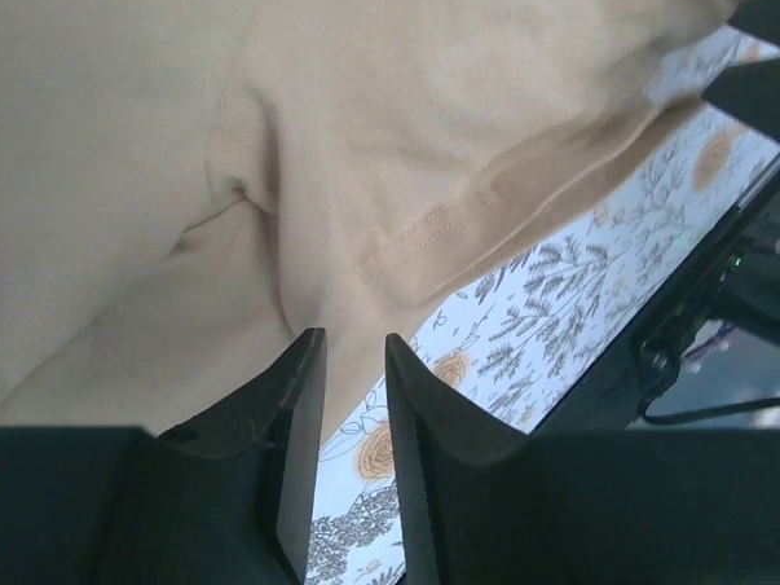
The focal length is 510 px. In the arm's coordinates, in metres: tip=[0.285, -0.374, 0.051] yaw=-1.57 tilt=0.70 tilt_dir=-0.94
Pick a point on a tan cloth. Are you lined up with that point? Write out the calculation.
Tan cloth: at (215, 161)
Spot straight below the gripper: (306, 301)
Offset right in the picture ~ -0.024 m
Offset up in the picture ~ 0.050 m
Picture right, in the arm's axes = (cos(yaw), sin(yaw)) = (cos(-1.57), sin(-1.57)) = (0.001, -1.000)
Picture up, in the arm's axes = (-sin(yaw), cos(yaw)) = (1.000, 0.001)
Move = offset right * picture right + offset up * picture up = -0.024 * (0.001, -1.000) + 0.050 * (1.000, 0.001) = (0.050, 0.024) m
Goal = tip + move = (0.285, -0.374) + (0.050, 0.024) = (0.335, -0.350) m
Distance to move = sqrt(0.050**2 + 0.024**2) = 0.055 m
Lined up (within 0.02 m)? 0.055 >= 0.02, so no
